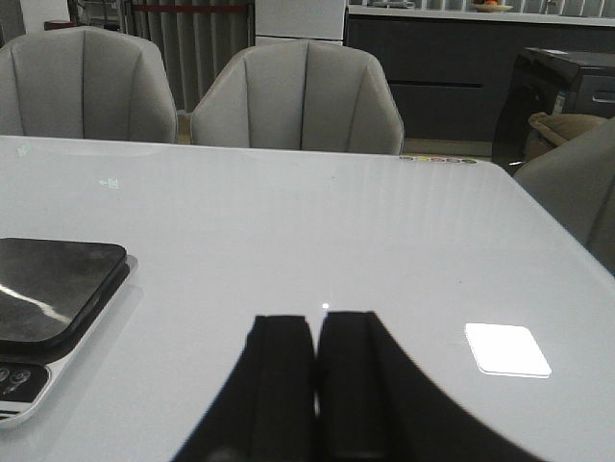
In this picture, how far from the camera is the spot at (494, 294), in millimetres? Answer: 484 mm.
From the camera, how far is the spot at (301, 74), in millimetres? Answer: 1164 mm.
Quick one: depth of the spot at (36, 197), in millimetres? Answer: 642 mm.
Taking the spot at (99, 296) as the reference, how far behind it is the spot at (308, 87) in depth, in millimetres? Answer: 774 mm.
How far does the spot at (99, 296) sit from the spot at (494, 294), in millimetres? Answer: 373 mm.
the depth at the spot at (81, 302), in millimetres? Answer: 371 mm.
